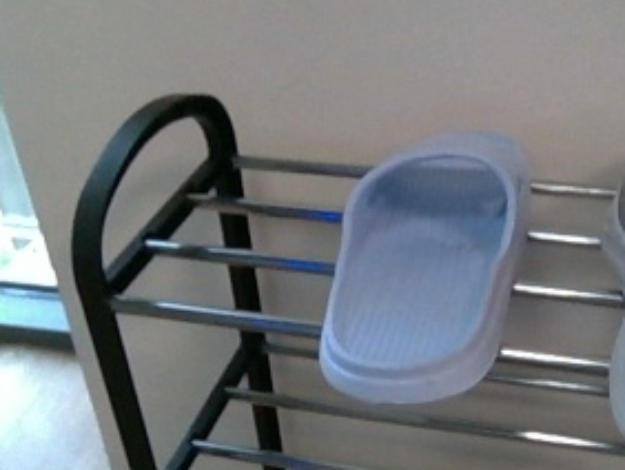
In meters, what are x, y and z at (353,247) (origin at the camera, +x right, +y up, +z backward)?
(0.022, -0.007, -0.465)

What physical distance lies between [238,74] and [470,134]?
168mm

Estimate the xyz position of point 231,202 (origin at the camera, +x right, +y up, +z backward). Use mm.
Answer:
(-50, 19, -576)

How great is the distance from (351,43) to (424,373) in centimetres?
27.4

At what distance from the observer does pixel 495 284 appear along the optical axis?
0.418m

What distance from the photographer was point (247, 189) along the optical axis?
0.651m

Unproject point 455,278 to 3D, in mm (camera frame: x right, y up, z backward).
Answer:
(72, -22, -441)

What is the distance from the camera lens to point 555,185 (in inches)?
21.60

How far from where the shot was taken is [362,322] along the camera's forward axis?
16.28 inches

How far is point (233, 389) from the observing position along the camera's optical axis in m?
0.661

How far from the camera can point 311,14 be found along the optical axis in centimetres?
57.6

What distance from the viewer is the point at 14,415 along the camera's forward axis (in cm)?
127.6

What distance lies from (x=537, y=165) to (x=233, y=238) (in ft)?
0.712

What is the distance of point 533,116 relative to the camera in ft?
1.840

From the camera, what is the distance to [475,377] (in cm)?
38.1
